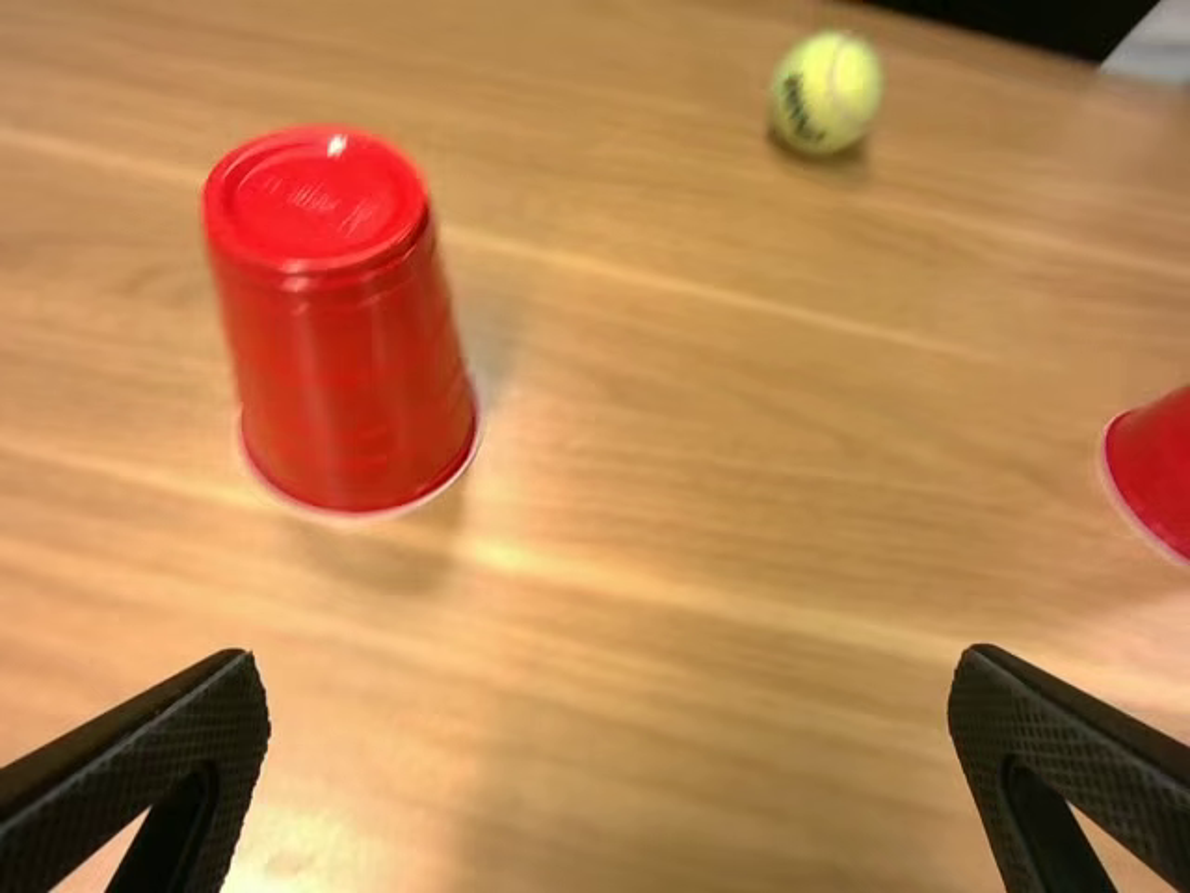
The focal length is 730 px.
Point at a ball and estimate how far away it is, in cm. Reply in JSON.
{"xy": [828, 82], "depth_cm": 40.2}
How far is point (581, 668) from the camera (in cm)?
25.6
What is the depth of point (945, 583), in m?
0.298
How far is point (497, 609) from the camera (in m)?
0.263
